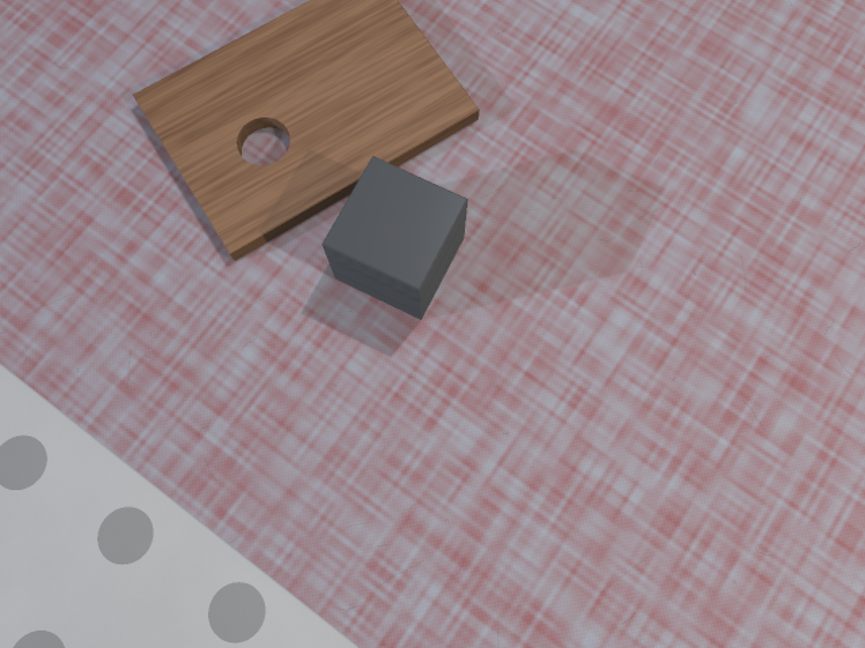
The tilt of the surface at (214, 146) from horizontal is 0°.
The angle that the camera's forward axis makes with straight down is 15°.
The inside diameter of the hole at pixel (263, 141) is 24 mm.
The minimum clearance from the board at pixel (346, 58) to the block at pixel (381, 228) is 10 mm.
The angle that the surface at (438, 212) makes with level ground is 0°.
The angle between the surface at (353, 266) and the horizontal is 89°.
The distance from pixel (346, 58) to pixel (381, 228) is 105 mm.
